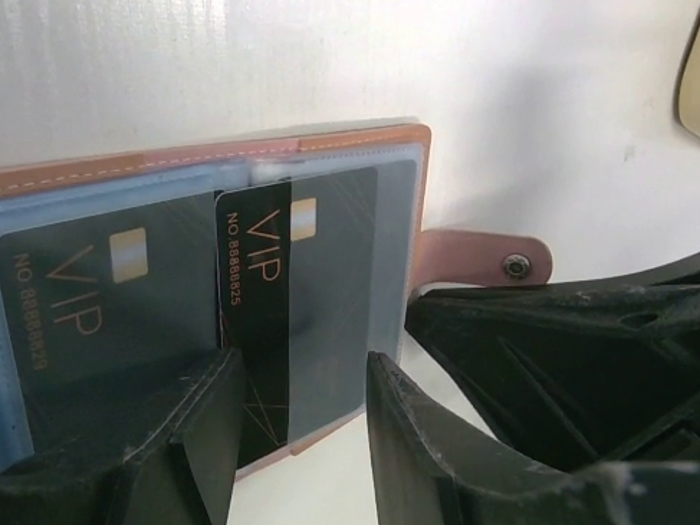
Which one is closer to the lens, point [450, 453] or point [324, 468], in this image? Point [450, 453] is closer.
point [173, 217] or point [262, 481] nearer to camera Point [173, 217] is the nearer one.
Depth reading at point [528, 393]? Maybe 19.1 centimetres.
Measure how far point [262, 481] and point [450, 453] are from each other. It comes to 12.3 centimetres.
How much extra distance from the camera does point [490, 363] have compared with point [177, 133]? 7.0 centimetres.
